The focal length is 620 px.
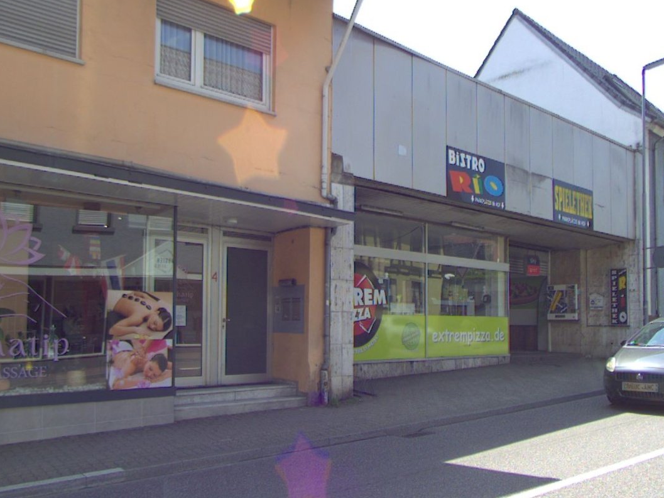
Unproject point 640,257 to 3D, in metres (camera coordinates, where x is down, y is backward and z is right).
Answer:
(0.26, -18.09, 8.75)

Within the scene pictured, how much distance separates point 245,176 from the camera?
912cm

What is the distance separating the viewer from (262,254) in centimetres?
1051

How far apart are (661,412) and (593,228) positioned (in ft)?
27.8

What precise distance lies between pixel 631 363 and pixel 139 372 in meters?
7.93

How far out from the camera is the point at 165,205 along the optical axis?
8.75 metres

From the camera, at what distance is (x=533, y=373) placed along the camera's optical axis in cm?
1337

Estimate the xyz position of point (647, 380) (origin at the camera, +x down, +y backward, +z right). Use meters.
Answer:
(2.06, -10.09, 5.06)

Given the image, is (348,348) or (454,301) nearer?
(348,348)

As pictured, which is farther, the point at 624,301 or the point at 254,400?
the point at 624,301

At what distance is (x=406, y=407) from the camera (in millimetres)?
9214

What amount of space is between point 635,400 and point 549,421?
2.74 m

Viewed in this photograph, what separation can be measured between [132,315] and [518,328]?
15.8 m

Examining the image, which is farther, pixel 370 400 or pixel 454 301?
pixel 454 301

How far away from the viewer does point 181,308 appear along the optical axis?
9.46 metres

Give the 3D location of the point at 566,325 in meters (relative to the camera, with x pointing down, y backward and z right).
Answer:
(2.24, -18.92, 7.08)

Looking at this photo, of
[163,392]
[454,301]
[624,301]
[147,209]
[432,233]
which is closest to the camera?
[163,392]

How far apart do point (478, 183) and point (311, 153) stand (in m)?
4.78

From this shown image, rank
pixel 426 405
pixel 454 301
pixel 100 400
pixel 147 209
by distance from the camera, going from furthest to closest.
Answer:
pixel 454 301 > pixel 426 405 > pixel 147 209 > pixel 100 400

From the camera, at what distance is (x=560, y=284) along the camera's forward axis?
1892 centimetres

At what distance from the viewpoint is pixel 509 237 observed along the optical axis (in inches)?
699

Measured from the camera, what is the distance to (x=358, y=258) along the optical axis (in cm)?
1275

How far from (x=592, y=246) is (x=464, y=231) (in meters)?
5.11
